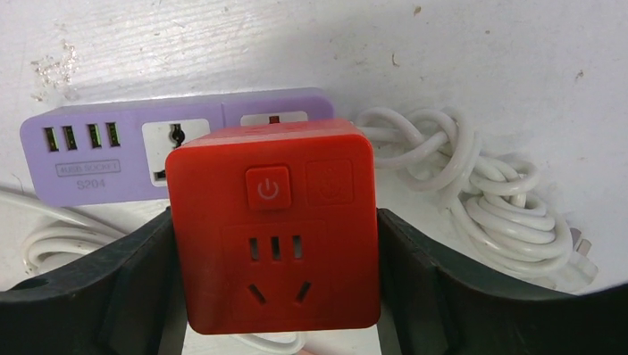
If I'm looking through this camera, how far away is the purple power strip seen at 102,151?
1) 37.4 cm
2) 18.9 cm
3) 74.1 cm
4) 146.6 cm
2)
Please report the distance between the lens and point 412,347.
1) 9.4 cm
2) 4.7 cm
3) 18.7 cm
1)
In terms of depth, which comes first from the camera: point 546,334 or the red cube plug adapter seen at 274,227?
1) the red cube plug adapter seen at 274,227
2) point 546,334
2)
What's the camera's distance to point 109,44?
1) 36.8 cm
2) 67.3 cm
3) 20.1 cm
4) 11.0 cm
3)
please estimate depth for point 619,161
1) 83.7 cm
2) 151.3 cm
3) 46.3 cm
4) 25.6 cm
4)
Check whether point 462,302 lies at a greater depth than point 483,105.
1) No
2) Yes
1)
